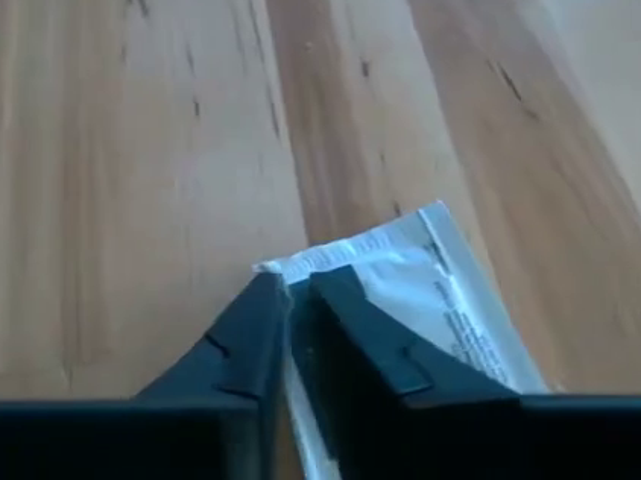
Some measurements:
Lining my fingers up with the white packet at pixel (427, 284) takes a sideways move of 23 mm right.
